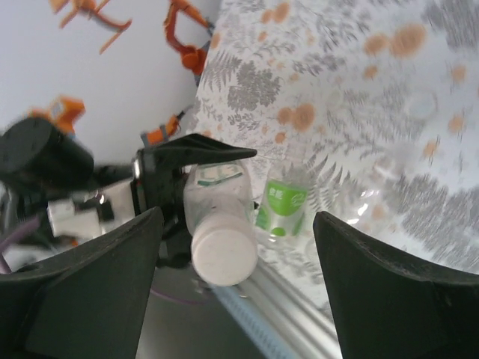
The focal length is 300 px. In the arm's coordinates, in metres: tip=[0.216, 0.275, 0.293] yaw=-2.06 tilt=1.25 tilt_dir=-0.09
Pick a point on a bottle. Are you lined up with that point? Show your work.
Bottle: pixel (215, 187)
Spot straight below the gripper: (431, 226)
Gap right in the image ≈ -0.082 m
Gap up in the image ≈ 0.029 m
Image right, in the arm's axes = (cos(yaw), sin(yaw)) = (cos(-2.06), sin(-2.06)) = (-0.470, -0.883)
Image up, in the arm's axes = (-sin(yaw), cos(yaw)) = (0.883, -0.470)
Move = gap right · image right + gap up · image up = -0.082 · (-0.470, -0.883) + 0.029 · (0.883, -0.470) = (0.064, 0.059) m
New position = tip + move = (0.216, 0.275) + (0.064, 0.059) = (0.280, 0.334) m
Distance to move = √(0.064² + 0.059²) = 0.087 m
Lined up (within 0.02 m)? 0.087 ≥ 0.02, so no
